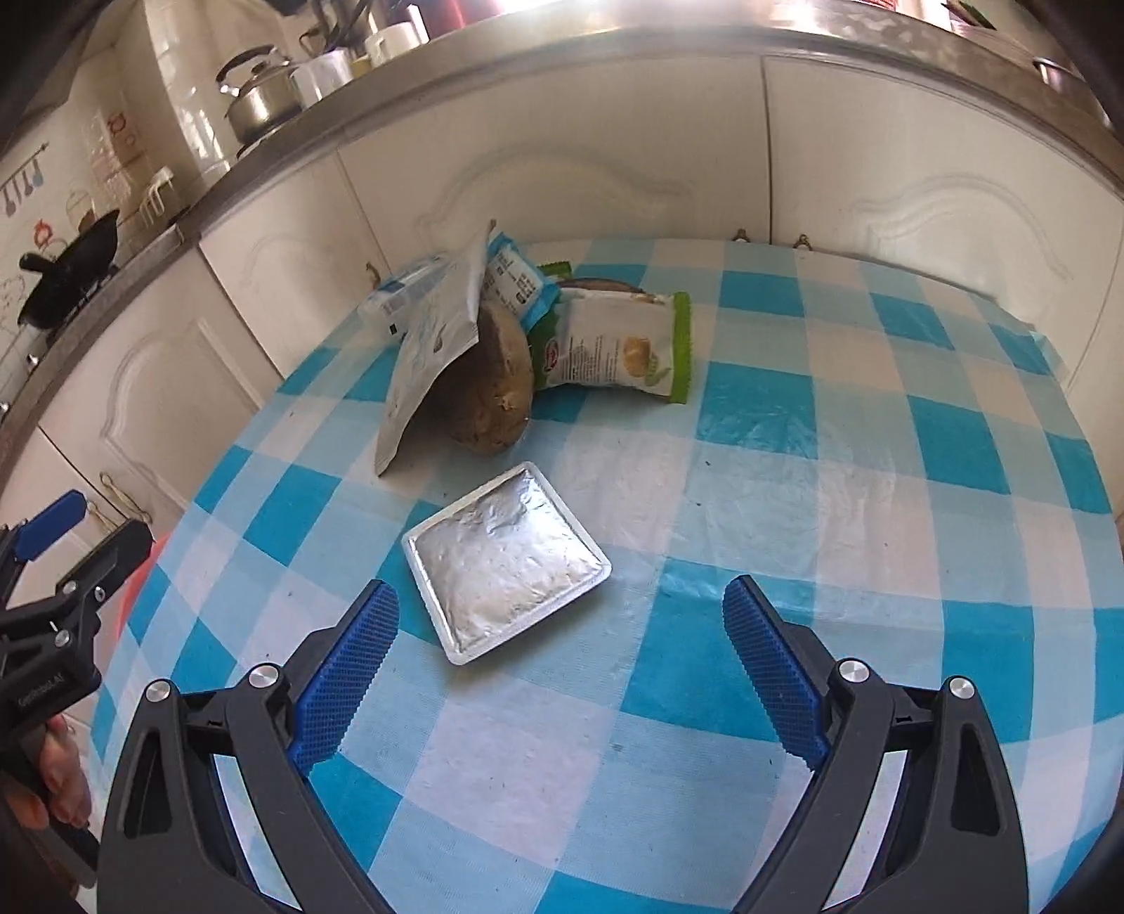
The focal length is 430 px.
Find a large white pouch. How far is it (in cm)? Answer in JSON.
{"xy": [429, 352], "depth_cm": 18.1}
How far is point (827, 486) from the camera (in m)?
0.15
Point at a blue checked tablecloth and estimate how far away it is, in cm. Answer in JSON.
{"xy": [808, 493], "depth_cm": 15.2}
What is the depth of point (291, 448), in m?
0.24
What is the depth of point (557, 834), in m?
0.09
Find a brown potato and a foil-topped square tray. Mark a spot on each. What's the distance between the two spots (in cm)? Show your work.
Brown potato: at (492, 391), depth ≈ 17.1 cm
Foil-topped square tray: at (504, 560), depth ≈ 15.1 cm
Difference across the image ≈ 6.4 cm
Depth difference = 17.1 − 15.1 = 2.0 cm
Straight-line distance = √(difference across the image² + depth difference²) = √(6.4² + 2.0²) = 6.7 cm
